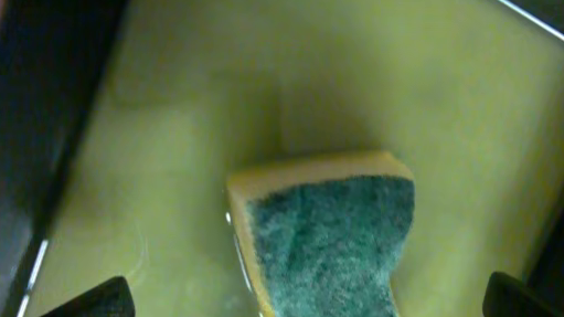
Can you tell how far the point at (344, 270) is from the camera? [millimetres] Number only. 104
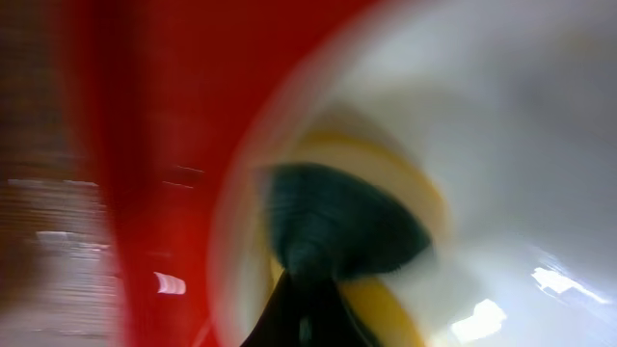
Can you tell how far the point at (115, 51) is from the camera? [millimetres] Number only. 105
